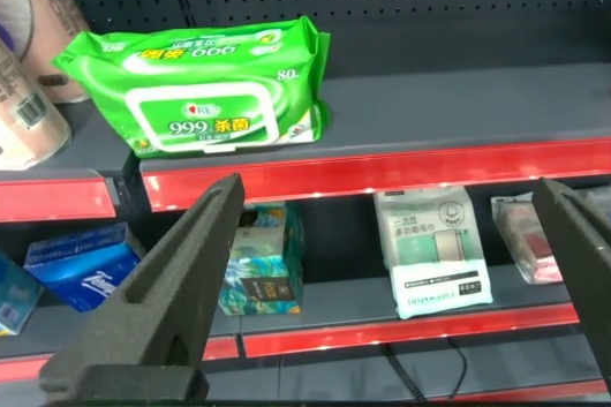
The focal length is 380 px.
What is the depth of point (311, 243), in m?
0.79
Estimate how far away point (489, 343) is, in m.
1.03
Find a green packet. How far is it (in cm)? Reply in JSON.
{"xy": [205, 90], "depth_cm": 30.5}
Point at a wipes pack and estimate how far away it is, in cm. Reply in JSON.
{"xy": [430, 241], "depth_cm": 68.8}
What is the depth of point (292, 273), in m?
0.63
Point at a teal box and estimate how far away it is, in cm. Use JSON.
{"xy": [262, 286], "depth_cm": 62.2}
